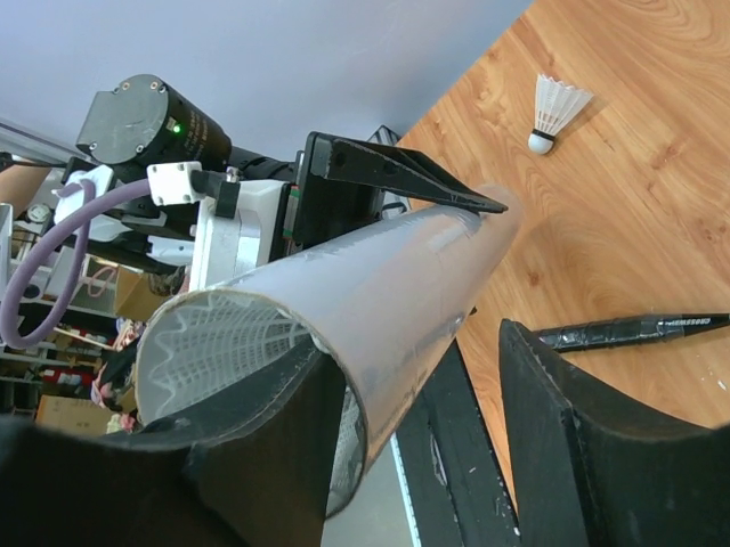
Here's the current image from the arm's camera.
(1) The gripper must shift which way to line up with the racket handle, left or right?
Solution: Right.
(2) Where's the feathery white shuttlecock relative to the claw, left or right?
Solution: Right.
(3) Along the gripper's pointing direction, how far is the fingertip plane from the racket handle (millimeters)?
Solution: 135 mm.
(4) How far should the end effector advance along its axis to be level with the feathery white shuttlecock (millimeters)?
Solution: 377 mm.
